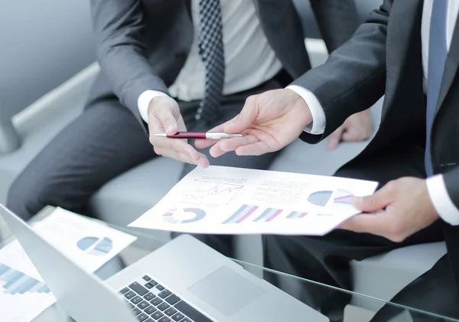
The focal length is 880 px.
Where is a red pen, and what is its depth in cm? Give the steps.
Location: (200, 135)
Opposite edges: (154, 135), (242, 136)
Size in the image = √((242 - 154)² + (136 - 135)²) = 88 px
Physical size ≈ 12.9 cm
Depth = focal length × physical size / size in the image = 880 × 12.9 / 88 = 129.0 cm
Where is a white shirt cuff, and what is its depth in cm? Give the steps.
Location: (313, 109)
Opposite edges: (300, 86), (322, 133)
Size in the image = √((322 - 300)² + (133 - 86)²) = 52 px
Physical size ≈ 8.0 cm
Depth = focal length × physical size / size in the image = 880 × 8.0 / 52 = 135.4 cm
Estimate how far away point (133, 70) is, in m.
1.61
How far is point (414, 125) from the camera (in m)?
1.37
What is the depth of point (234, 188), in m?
1.23
